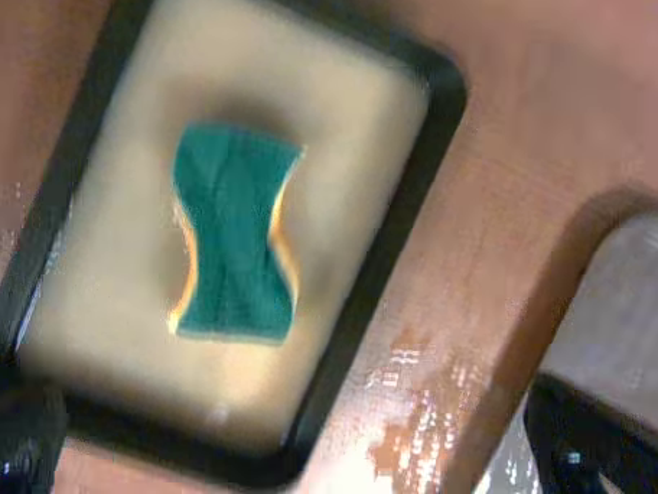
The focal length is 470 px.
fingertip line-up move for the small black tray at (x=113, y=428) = 11.2 centimeters left, 15.6 centimeters down
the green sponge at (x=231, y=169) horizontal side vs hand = left
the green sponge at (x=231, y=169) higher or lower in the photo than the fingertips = higher
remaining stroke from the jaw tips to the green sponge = 17.1 centimeters
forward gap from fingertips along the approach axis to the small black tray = 13.0 centimeters
